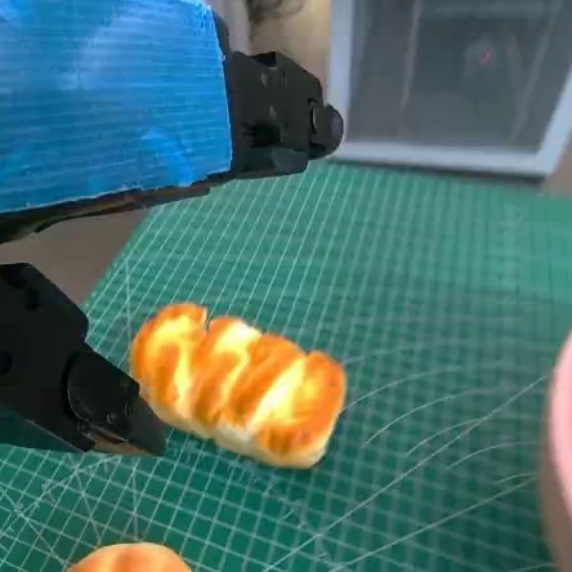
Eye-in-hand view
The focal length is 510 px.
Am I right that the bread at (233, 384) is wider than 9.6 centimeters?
no

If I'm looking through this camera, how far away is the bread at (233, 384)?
around 9.4 inches

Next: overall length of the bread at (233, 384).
around 4.3 inches

